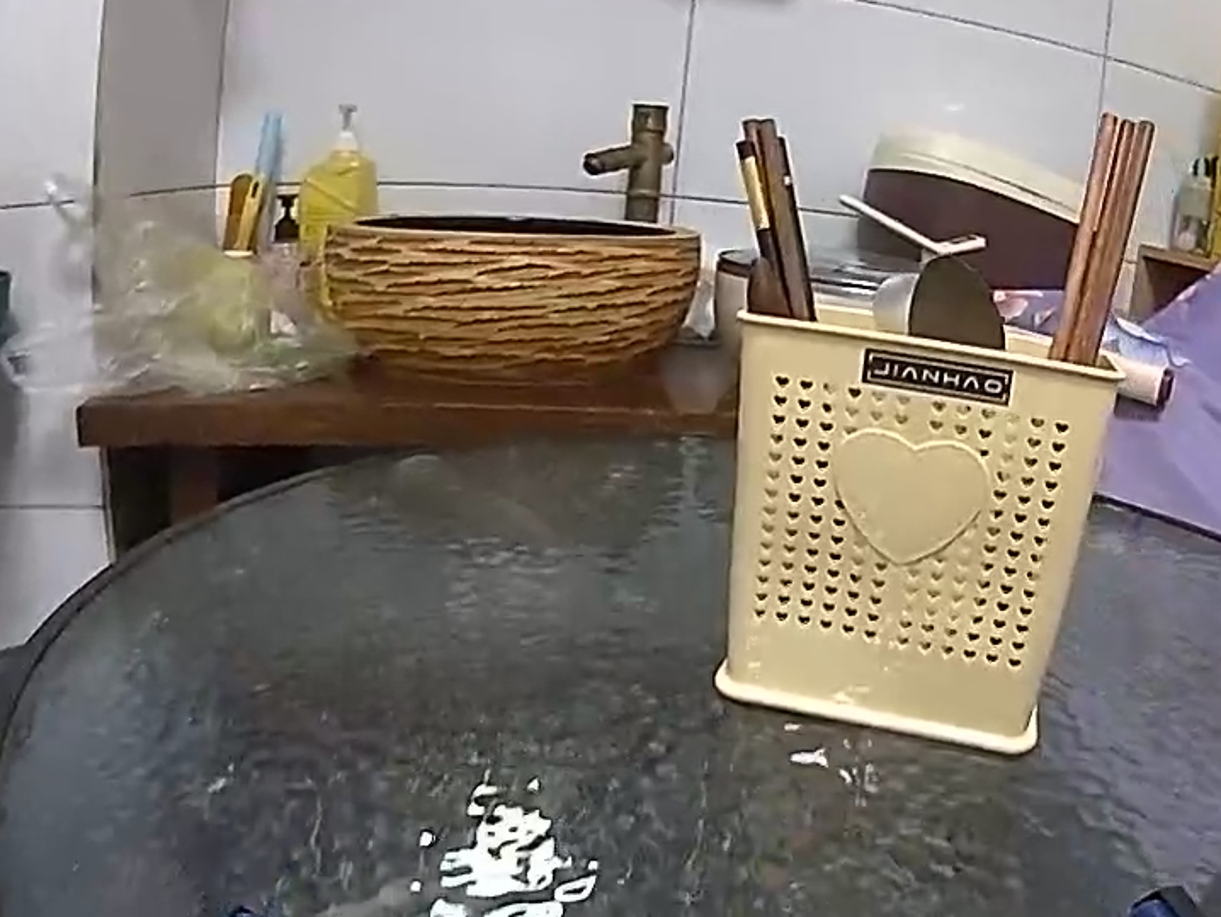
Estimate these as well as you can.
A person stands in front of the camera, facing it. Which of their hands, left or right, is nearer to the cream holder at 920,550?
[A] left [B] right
A
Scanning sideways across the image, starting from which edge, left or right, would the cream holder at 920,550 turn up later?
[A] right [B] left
B
